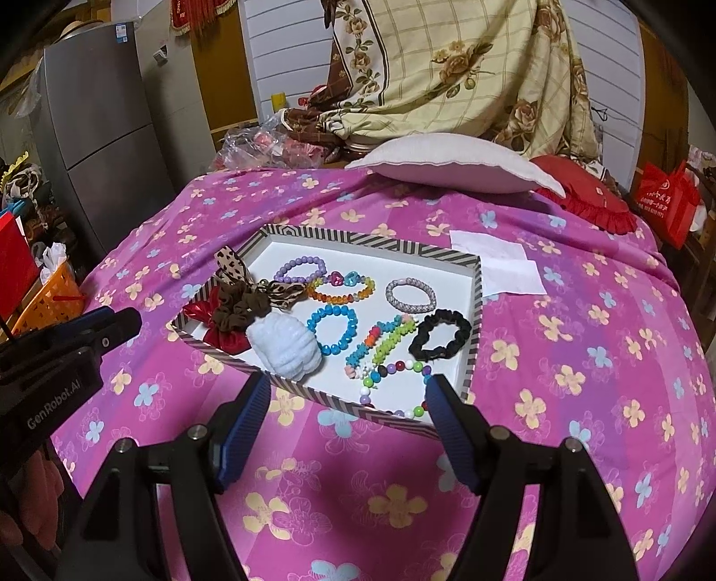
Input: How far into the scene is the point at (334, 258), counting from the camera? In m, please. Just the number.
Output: 0.394
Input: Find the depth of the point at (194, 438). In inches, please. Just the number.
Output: 2.7
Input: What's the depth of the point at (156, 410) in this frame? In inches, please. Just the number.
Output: 9.7
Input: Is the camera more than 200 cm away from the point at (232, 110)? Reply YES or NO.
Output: NO.
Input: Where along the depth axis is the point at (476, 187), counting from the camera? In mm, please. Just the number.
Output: 468
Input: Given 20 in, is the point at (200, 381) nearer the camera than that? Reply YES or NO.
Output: YES.
